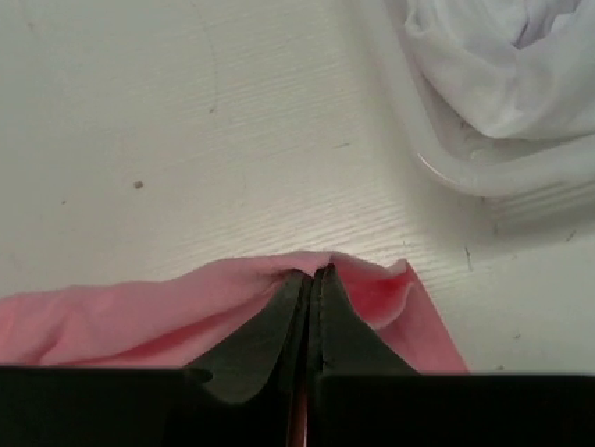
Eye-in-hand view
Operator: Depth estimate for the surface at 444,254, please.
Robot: 340 millimeters
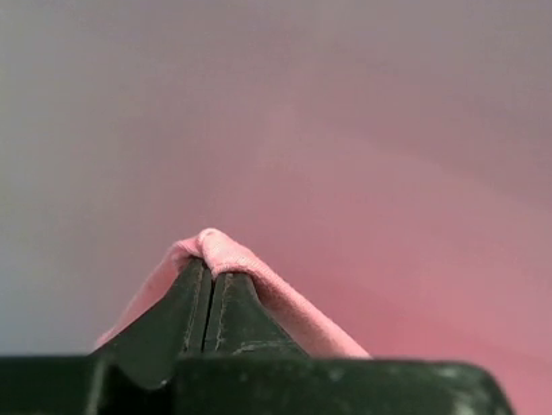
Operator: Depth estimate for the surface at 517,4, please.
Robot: 326 millimeters
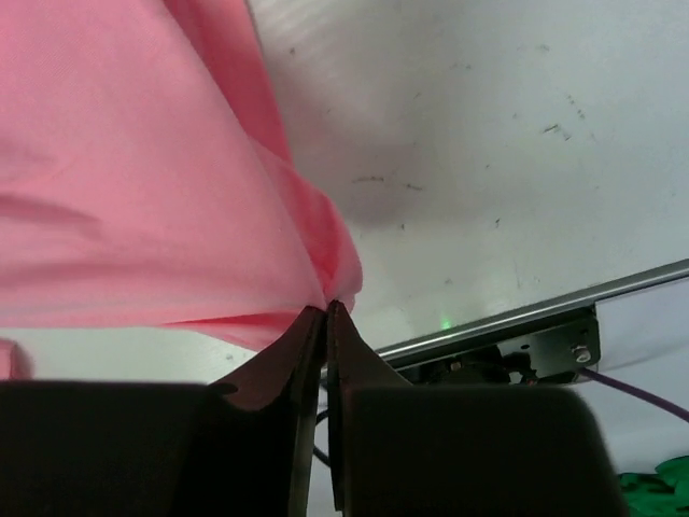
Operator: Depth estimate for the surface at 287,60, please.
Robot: 161 millimeters
